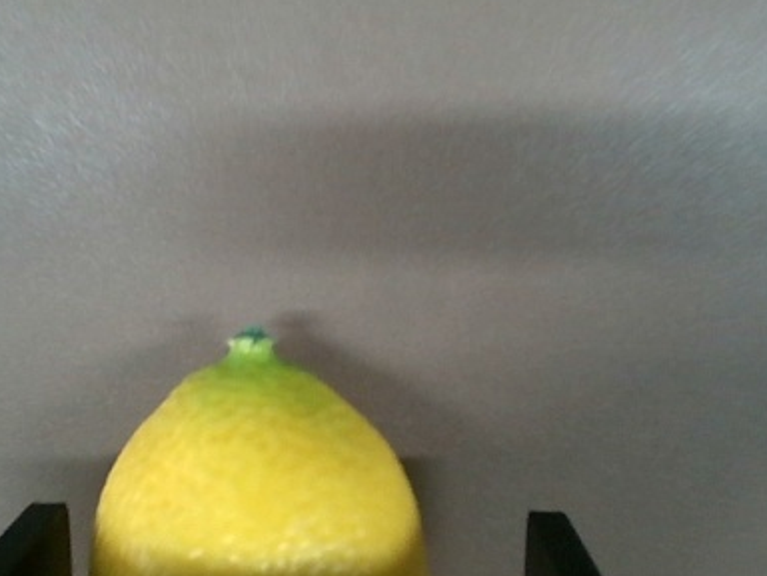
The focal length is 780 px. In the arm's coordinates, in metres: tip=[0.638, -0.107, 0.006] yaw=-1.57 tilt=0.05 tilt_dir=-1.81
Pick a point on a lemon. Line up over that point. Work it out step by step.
Lemon: pixel (258, 535)
Going straight down, the gripper lands at: (299, 547)
Gap right in the picture ≈ -0.005 m
Gap up in the picture ≈ 0.023 m
Picture right, in the arm's axes = (cos(yaw), sin(yaw)) = (cos(-1.57), sin(-1.57)) = (0.001, -1.000)
Picture up, in the arm's axes = (-sin(yaw), cos(yaw)) = (1.000, 0.001)
Move = gap right × picture right + gap up × picture up = -0.005 × (0.001, -1.000) + 0.023 × (1.000, 0.001) = (0.023, 0.005) m
Target = tip + move = (0.638, -0.107) + (0.023, 0.005) = (0.661, -0.102) m
Distance to move = √(0.023² + 0.005²) = 0.024 m
Lined up to begin with (within 0.02 m)? 0.024 ≥ 0.02, so no
